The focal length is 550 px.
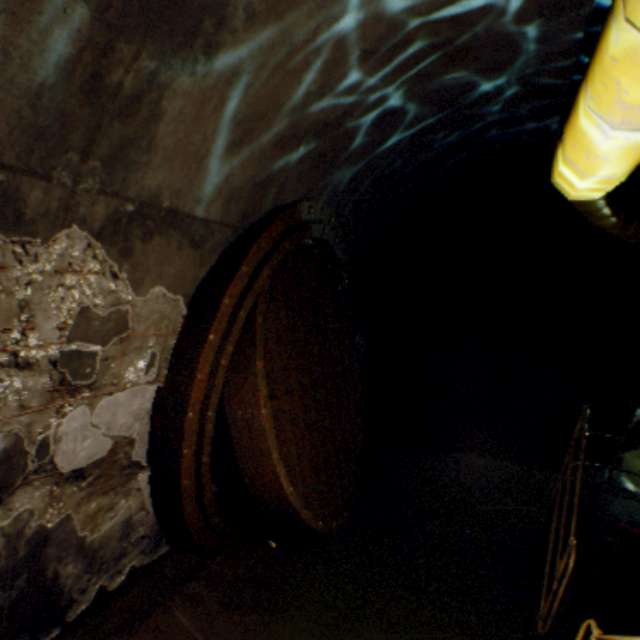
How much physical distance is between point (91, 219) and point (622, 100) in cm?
224

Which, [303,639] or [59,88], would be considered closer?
[59,88]

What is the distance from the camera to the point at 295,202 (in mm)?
4285

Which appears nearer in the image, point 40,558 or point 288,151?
point 40,558

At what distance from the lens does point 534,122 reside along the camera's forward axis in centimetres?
523

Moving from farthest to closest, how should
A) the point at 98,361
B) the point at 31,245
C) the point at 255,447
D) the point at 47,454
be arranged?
1. the point at 255,447
2. the point at 98,361
3. the point at 47,454
4. the point at 31,245

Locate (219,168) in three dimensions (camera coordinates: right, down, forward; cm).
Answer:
(-53, -80, 325)

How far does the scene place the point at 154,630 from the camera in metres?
3.65

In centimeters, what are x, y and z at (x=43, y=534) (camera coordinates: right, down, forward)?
(-144, 114, 285)

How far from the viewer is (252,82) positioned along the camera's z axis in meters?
2.94

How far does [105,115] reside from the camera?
94.1 inches

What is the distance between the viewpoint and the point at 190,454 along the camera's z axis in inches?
139

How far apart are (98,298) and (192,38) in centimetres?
122

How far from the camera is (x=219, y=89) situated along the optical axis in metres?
2.80

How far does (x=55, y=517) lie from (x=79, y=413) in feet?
1.93

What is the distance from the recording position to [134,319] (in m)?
3.12

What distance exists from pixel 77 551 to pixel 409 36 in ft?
11.5

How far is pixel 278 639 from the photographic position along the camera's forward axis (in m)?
4.14

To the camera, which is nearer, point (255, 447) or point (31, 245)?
point (31, 245)

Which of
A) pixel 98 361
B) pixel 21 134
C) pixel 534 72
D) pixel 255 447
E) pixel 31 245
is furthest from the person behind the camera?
pixel 534 72

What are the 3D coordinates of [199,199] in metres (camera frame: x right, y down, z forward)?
(-0.65, -0.63, 3.25)

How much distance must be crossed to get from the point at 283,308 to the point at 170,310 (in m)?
1.12

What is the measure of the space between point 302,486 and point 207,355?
1391 mm
